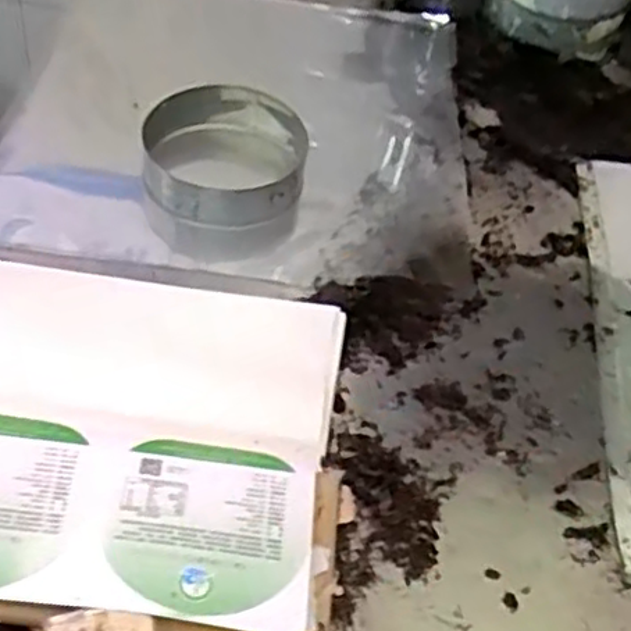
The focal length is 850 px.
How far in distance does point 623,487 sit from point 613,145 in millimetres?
484

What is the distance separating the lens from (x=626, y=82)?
3.792 feet

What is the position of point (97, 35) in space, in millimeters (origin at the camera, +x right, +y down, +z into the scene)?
(-326, -412, 1297)

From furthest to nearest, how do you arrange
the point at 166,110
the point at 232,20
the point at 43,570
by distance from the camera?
1. the point at 232,20
2. the point at 166,110
3. the point at 43,570

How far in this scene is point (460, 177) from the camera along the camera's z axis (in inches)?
37.67

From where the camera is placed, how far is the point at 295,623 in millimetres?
565

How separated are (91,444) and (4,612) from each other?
14.3cm

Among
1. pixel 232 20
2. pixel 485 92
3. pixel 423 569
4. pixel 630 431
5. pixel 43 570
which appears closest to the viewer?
pixel 43 570

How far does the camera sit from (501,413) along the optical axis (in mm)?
757

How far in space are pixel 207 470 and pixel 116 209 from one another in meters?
0.368

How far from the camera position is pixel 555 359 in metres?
0.808

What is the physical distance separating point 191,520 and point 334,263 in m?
0.332

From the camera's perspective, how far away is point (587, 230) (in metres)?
0.929

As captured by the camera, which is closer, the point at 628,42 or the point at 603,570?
the point at 603,570

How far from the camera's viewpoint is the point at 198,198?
0.854 m

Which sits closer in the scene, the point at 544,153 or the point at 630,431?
the point at 630,431

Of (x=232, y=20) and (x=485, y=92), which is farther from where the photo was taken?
(x=232, y=20)

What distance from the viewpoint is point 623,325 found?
83.1 cm

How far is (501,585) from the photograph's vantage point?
641 millimetres

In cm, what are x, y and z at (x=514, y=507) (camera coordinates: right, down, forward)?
(16.1, 15.8, 69.1)

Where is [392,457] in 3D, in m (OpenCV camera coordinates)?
(0.064, 0.120, 0.709)

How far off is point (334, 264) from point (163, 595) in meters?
0.392

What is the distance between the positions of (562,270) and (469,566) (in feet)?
1.167
